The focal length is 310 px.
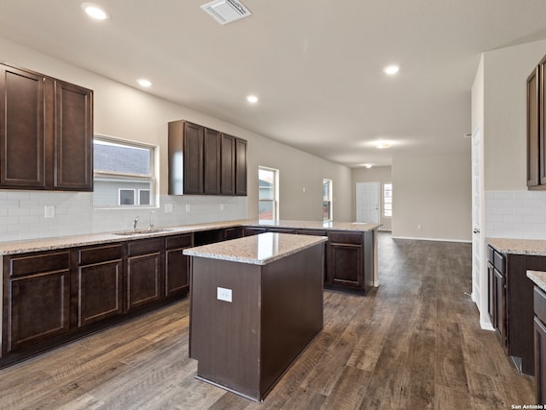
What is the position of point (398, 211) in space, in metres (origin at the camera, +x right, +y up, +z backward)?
(3.80, -0.20, -9.08)

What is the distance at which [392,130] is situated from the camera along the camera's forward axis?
584cm

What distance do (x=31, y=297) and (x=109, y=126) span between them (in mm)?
2008

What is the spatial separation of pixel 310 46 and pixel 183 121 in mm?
2095

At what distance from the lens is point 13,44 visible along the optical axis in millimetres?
2812

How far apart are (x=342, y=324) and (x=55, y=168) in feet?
9.86

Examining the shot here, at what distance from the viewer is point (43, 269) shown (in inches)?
96.7

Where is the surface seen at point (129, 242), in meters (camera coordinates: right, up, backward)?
(-1.42, -0.37, -3.10)

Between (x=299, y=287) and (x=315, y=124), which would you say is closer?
(x=299, y=287)

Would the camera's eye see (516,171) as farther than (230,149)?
No

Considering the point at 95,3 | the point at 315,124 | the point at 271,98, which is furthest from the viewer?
the point at 315,124

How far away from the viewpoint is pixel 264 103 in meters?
4.39

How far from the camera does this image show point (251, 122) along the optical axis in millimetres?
5451

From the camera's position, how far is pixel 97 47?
285cm

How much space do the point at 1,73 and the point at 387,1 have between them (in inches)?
115

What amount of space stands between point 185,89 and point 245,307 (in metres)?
3.02

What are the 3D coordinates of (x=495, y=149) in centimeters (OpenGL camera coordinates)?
(205, 51, -274)

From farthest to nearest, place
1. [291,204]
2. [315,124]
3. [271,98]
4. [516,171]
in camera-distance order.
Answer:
[291,204] → [315,124] → [271,98] → [516,171]

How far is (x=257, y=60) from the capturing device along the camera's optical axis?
3052mm

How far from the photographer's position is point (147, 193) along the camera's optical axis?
13.7 feet

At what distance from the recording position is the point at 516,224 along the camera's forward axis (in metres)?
2.66

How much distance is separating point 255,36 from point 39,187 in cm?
224

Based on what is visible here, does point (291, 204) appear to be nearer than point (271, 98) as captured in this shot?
No
